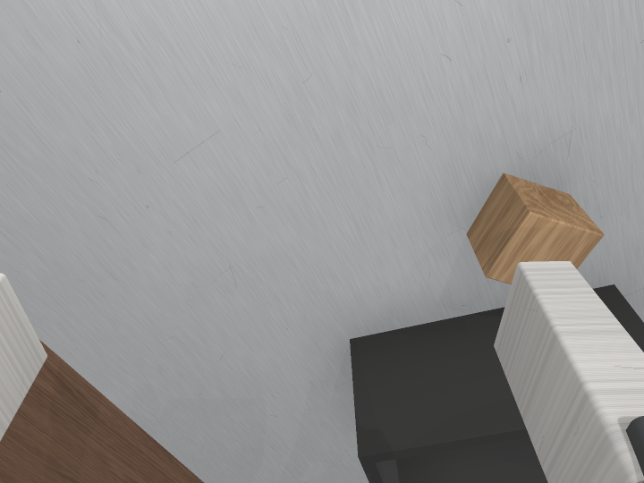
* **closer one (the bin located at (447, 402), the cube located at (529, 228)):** the cube
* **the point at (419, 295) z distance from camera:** 27.2 cm
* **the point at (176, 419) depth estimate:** 33.5 cm
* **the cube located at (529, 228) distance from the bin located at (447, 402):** 9.4 cm
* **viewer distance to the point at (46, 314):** 27.8 cm
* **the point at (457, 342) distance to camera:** 26.6 cm
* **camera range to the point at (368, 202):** 23.7 cm
